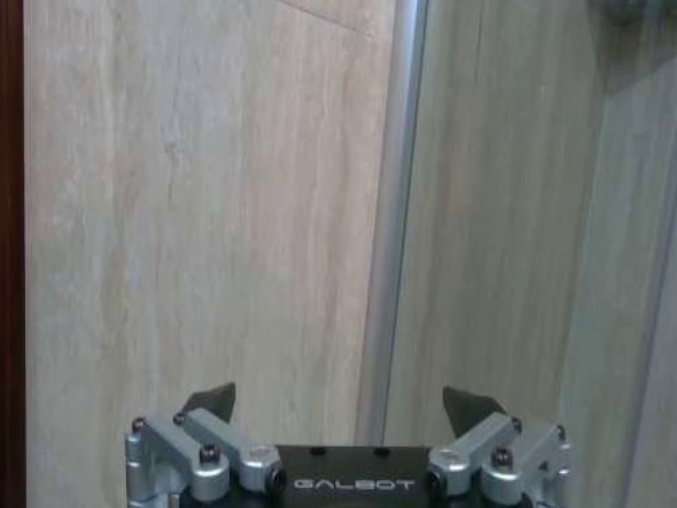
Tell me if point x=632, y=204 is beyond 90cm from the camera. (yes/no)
yes
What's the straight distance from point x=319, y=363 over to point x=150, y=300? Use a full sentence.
Point x=150, y=300 lies at a distance from point x=319, y=363 of about 28.0cm.
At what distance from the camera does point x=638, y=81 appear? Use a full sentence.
Point x=638, y=81 sits 122.3cm from the camera.
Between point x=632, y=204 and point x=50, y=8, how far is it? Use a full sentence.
The segment joining point x=50, y=8 and point x=632, y=204 has a length of 135.0cm.
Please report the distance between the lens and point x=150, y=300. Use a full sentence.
Point x=150, y=300 is at a depth of 52.2cm.
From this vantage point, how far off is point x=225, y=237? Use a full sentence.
In camera coordinates, point x=225, y=237 has a depth of 57.3cm.
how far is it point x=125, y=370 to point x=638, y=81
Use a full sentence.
The segment joining point x=125, y=370 and point x=638, y=81 has a length of 135.9cm.
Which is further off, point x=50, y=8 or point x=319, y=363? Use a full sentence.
Between point x=50, y=8 and point x=319, y=363, the one lying at greater depth is point x=319, y=363.
